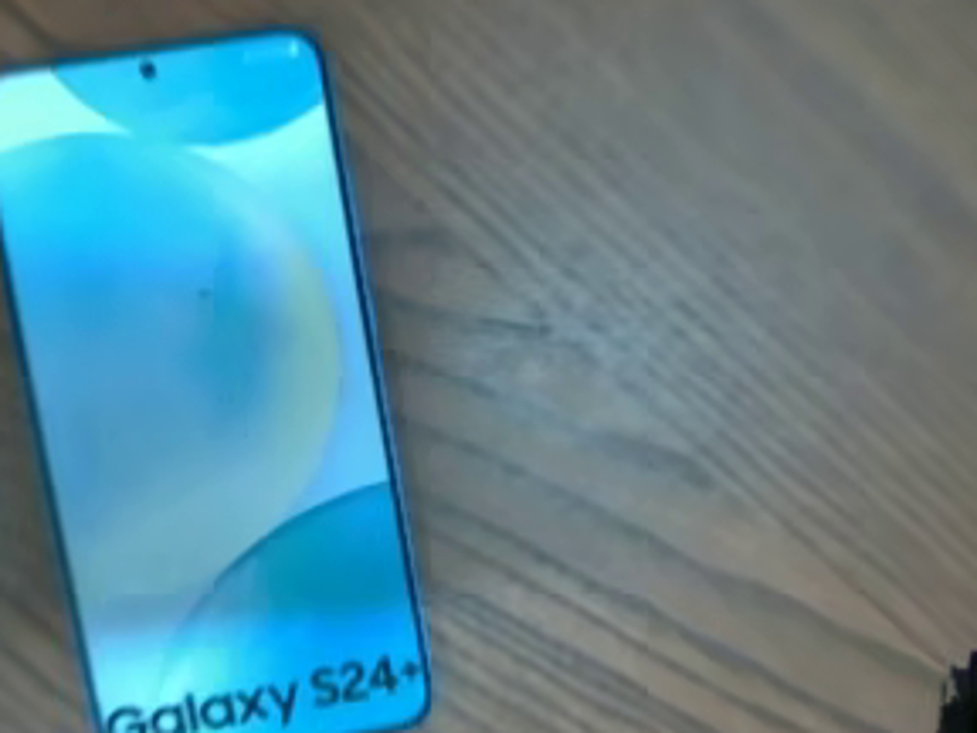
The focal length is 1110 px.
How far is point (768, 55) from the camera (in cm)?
25.8
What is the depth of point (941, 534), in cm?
27.1
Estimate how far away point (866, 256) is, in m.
0.264
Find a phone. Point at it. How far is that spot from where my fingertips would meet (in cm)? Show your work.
Where the fingertips would meet: pixel (423, 728), depth ≈ 9.5 cm
Phone: pixel (195, 324), depth ≈ 24.0 cm
Forward = object depth - fingertip depth = 24.0 - 9.5 = 14.5 cm
Right of the fingertips ≈ -5.1 cm
Down from the fingertips ≈ -3.7 cm
Total distance = √(forward² + right² + down²) = √(14.5² + (-5.1)² + (-3.7)²) = 15.8 cm
